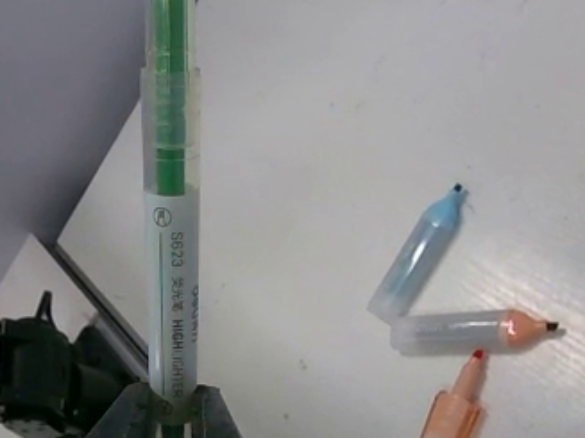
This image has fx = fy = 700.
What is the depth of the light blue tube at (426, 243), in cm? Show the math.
Actual size ≈ 10.0 cm
Edge pixels: (381, 317), (460, 189)
Apparent size = √((460 - 381)² + (317 - 189)²) = 150 px
Depth = focal length · actual size / apparent size = 700 · 10.0 / 150 = 46.7 cm
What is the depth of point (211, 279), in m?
0.62
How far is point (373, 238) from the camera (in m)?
0.51
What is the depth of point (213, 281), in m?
0.61
